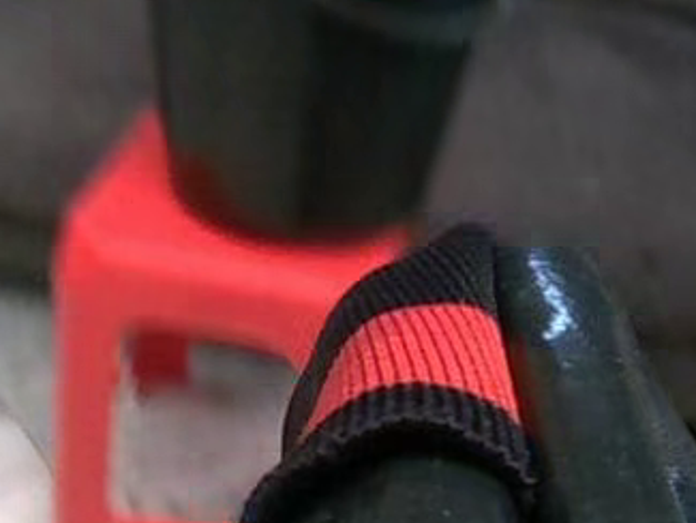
which one closer to camera, the spot at pixel column 63, row 294 or the spot at pixel column 420, row 303?
=> spot at pixel column 420, row 303
Is the separation between the spot at pixel column 18, row 500 and the camera under 500mm? Answer yes or no.
=> no
Is the spot at pixel column 579, row 176 nearer to the point the photo was taken from than the spot at pixel column 189, row 142? Answer yes or no.
=> no
How far are the spot at pixel column 579, row 176 and the spot at pixel column 622, row 106 from each other (mm)? Number only.
=> 118
Estimate depth: the spot at pixel column 176, row 131. I need it in mm. Number only.
=> 693
